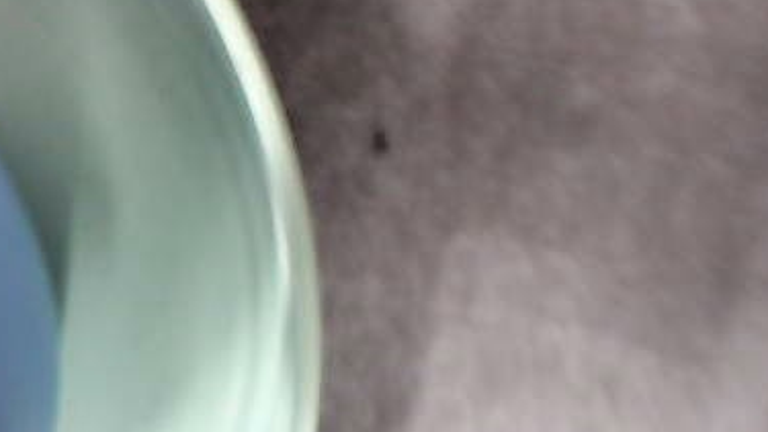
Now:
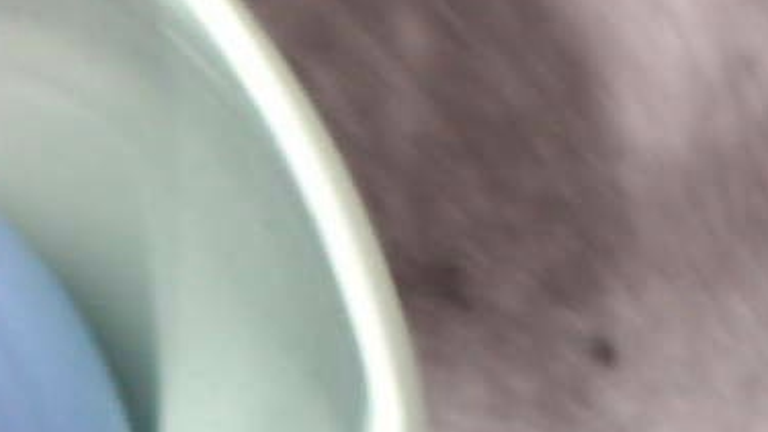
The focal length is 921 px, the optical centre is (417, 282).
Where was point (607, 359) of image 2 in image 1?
[381, 147]
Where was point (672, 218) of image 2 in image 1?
[425, 6]
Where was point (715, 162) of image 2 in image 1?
out of view
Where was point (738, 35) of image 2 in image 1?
out of view
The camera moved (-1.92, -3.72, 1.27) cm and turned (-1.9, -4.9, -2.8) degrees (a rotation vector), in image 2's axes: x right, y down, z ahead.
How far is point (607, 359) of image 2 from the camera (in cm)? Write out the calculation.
Same point in image 1: (381, 147)
Lens distortion: small
With the camera's turn undone = (381, 147) rotated by (1.9, 4.9, 2.8) degrees = (467, 116)
Parallax in y = 116 - 359 = -243 px
Pixels from centre = 116 - 282 = -166 px
Depth = (focal length × move down - pixels from centre × move ahead) / parallax = (921 × (-3.72) - (-166) × 1.27) / (-243) = (-3426.12 - (-210.82)) / (-243) = -3215.3 / (-243) = 13.2 cm
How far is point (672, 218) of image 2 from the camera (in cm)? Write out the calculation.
Same point in image 1: (425, 6)
Lens distortion: small
With the camera's turn undone = (425, 6) rotated by (1.9, 4.9, 2.8) degrees = (519, -26)
Parallax in y = -26 - 218 = -244 px
Pixels from centre = -26 - 282 = -308 px
Depth = (focal length × move down - pixels from centre × move ahead) / parallax = (921 × (-3.72) - (-308) × 1.27) / (-244) = (-3426.12 - (-391.16)) / (-244) = -3034.96 / (-244) = 12.4 cm
